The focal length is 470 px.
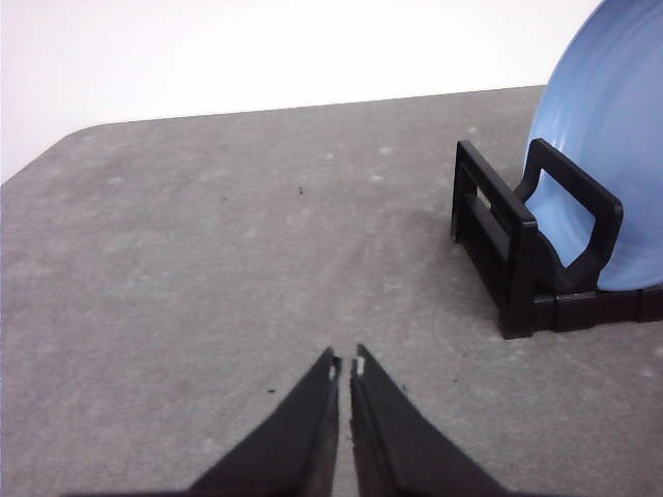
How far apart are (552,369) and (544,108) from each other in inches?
8.11

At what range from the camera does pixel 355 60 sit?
0.673 m

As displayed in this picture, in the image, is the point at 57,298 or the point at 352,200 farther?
the point at 352,200

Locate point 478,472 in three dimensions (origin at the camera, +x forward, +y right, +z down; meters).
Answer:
(0.072, 0.020, 0.034)

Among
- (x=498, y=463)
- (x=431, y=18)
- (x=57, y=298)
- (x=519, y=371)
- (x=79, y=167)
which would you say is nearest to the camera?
(x=498, y=463)

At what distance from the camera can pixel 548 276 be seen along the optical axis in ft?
0.924

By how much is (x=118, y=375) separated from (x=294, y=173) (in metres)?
0.284

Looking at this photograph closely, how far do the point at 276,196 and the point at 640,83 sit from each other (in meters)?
0.309

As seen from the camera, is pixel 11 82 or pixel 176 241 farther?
pixel 11 82

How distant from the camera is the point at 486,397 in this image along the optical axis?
248 millimetres

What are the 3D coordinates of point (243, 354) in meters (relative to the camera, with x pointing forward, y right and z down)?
(0.287, -0.061, 0.065)

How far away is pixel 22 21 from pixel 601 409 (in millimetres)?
791

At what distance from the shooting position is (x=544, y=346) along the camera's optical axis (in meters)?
0.274

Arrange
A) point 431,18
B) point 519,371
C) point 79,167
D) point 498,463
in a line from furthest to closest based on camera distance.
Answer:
point 431,18
point 79,167
point 519,371
point 498,463

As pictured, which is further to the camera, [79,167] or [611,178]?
[79,167]

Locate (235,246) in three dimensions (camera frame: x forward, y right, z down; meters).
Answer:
(0.391, -0.091, -0.001)

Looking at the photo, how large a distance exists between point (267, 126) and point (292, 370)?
1.449ft

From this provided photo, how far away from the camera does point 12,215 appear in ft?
1.553

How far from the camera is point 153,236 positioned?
1.368 feet

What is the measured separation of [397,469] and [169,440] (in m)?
0.206

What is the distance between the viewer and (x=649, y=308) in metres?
0.277

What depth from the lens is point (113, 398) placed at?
0.267m

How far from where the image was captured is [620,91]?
31.8 cm
